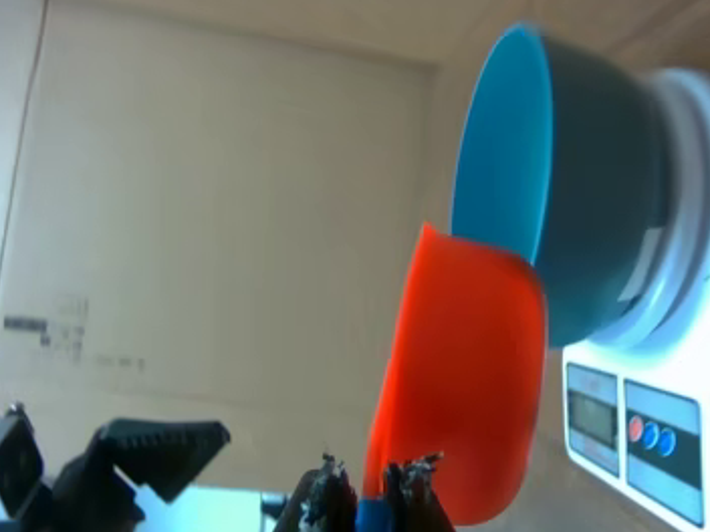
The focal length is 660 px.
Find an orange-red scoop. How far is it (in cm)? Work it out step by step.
Location: (464, 369)
Endpoints: (389, 362), (536, 397)
Size in pixels = sqrt((536 - 389)**2 + (397 - 362)**2) = 151 px
Real size ~ 2.9 cm
Distance = focal length * real size / size in pixels = 660 * 2.9 / 151 = 12.7 cm
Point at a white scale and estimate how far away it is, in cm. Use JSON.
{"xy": [654, 373], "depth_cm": 31.4}
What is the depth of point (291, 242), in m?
1.097
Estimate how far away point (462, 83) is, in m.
0.899
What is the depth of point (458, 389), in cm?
11.9
